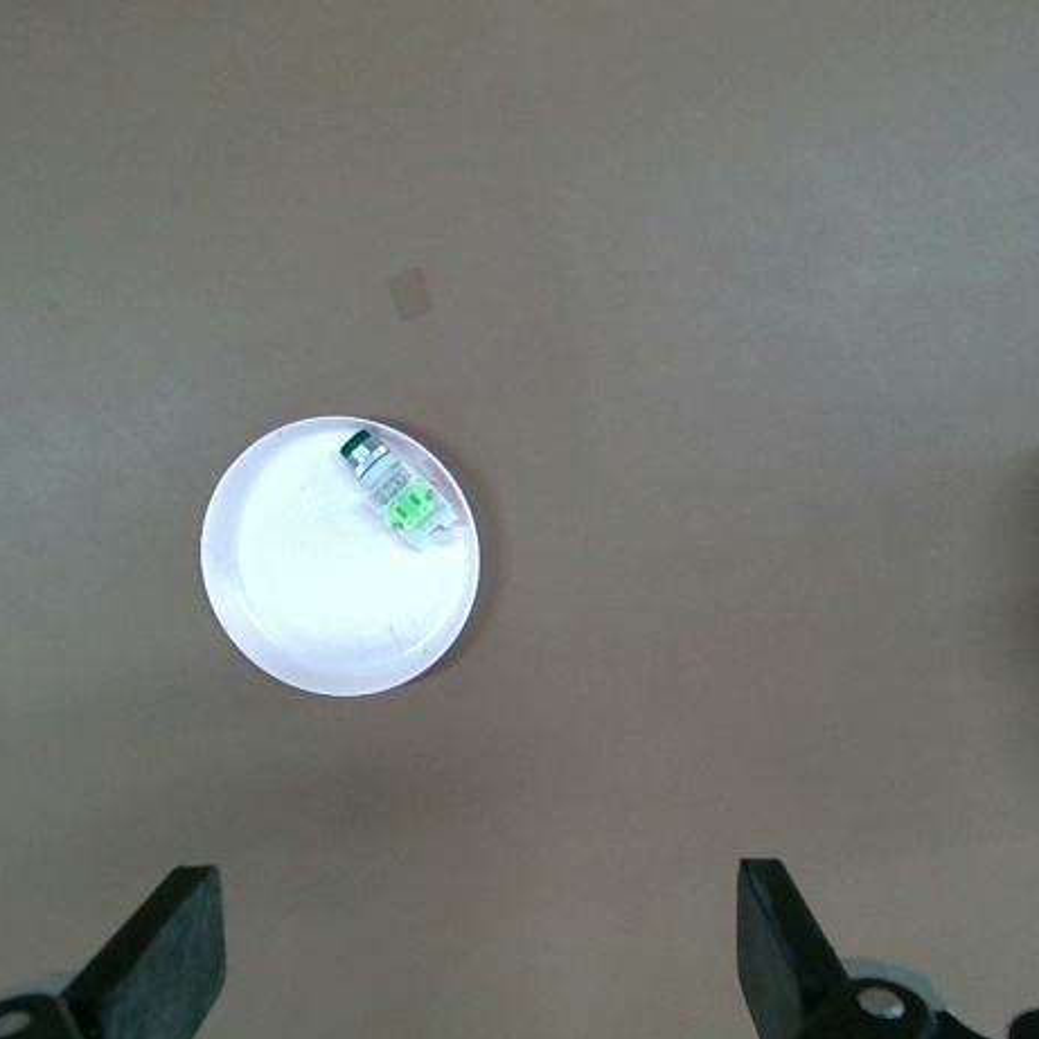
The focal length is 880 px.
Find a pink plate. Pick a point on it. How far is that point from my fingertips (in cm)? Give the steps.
Where the fingertips would meet: pixel (486, 880), depth ~ 16.4 cm
Pink plate: pixel (298, 623), depth ~ 59.4 cm
Forward = object depth - fingertip depth = 59.4 - 16.4 = 43.0 cm
Right of the fingertips ~ -15.5 cm
Down from the fingertips ~ -1.3 cm
Straight-line distance = sqrt(forward**2 + right**2 + down**2) = sqrt(43.0**2 + (-15.5)**2 + (-1.3)**2) = 45.7 cm
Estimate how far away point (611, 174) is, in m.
0.550
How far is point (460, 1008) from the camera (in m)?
0.625
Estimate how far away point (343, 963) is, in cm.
62.6
